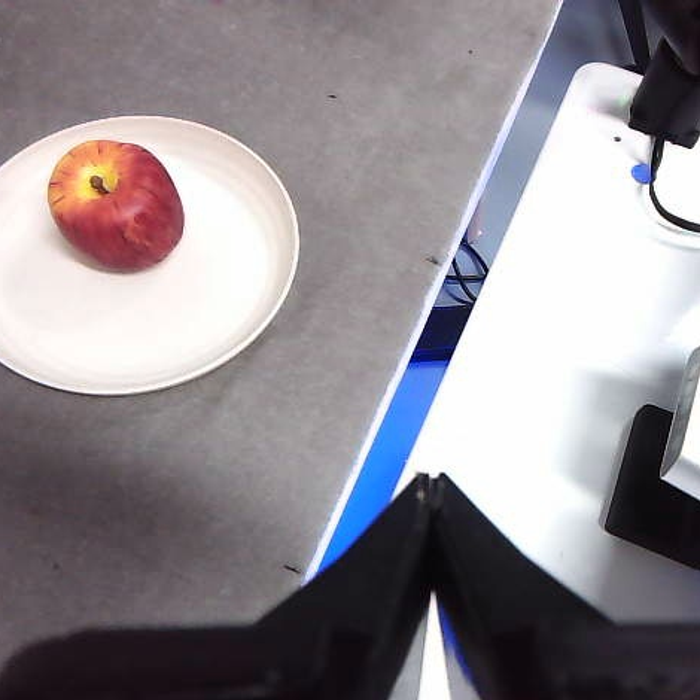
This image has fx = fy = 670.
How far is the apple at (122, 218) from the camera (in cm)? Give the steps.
Actual size ≈ 8.2 cm
Endpoints: (85, 144), (147, 268)
Apparent size = √((147 − 85)² + (268 − 144)²) = 139 px
Distance from the camera = focal length × actual size / apparent size = 670 × 8.2 / 139 = 39.5 cm
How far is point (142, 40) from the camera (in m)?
0.525
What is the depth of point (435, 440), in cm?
43.3
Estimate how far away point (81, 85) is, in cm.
50.0
